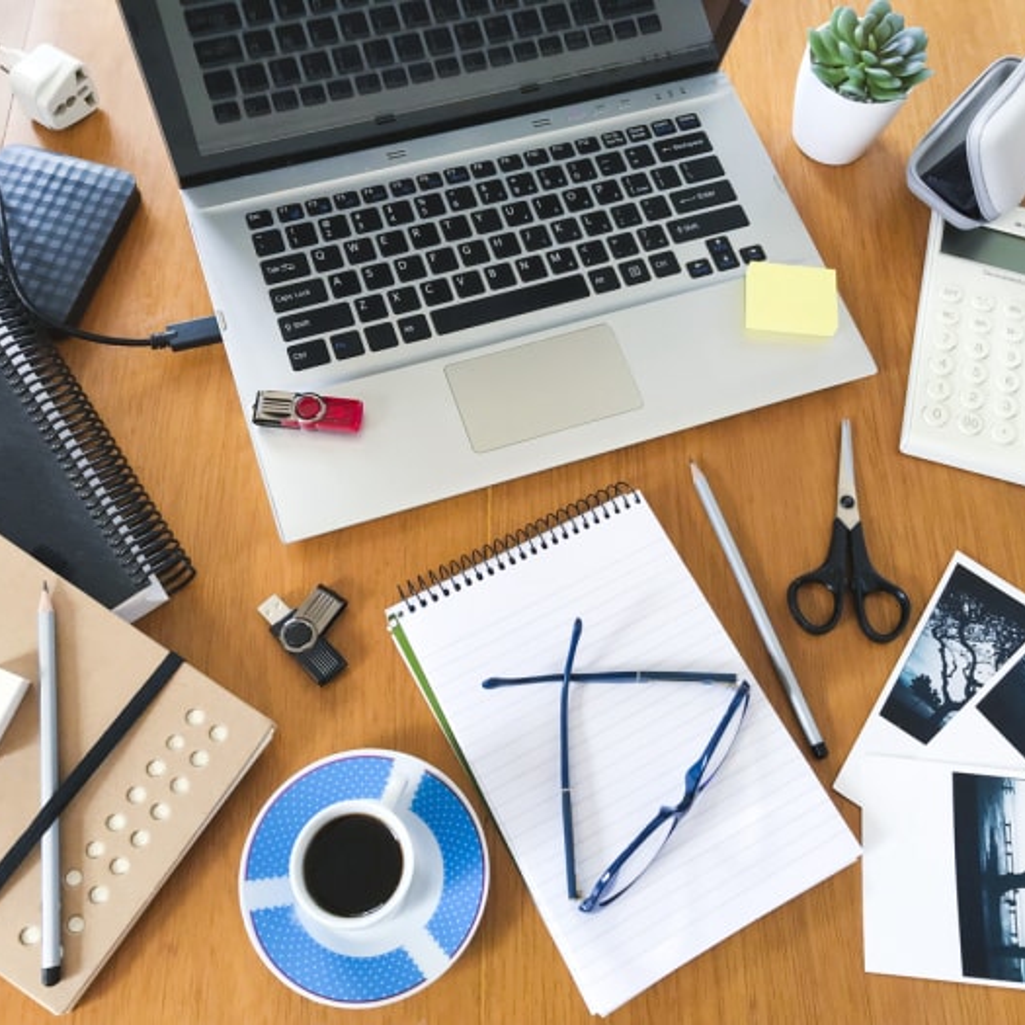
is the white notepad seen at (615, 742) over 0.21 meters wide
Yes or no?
no
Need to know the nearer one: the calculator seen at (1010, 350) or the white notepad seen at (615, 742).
white notepad
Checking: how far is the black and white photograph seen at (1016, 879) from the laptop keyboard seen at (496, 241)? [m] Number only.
0.412
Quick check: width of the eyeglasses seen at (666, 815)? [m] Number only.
0.114
